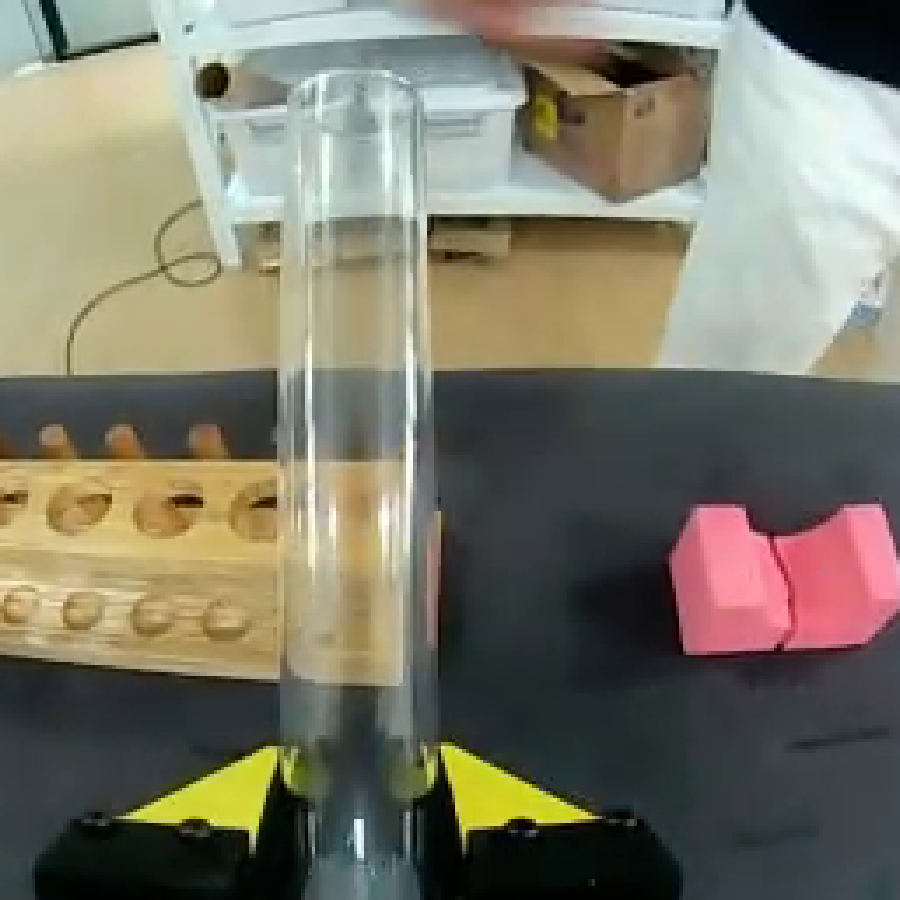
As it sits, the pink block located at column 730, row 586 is 1.6 in tall.
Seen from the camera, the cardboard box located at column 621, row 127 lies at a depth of 49.8 in.
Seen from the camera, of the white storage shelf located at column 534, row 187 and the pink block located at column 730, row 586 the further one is the white storage shelf.
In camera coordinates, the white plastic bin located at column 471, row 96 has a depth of 50.9 in.
